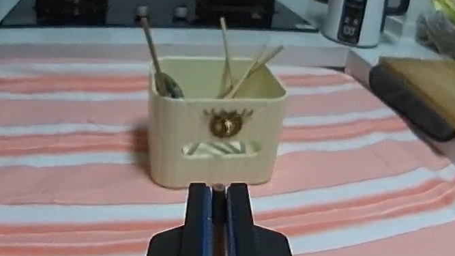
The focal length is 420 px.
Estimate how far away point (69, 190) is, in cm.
48.1
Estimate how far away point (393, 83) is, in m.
0.747
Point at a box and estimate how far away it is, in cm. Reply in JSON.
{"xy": [204, 137], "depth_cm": 48.9}
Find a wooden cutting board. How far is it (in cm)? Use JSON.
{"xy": [447, 84], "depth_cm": 71.6}
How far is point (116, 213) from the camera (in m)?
0.456
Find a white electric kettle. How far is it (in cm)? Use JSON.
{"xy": [359, 5], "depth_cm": 88.8}
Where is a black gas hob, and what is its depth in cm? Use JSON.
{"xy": [48, 5], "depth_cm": 95.9}
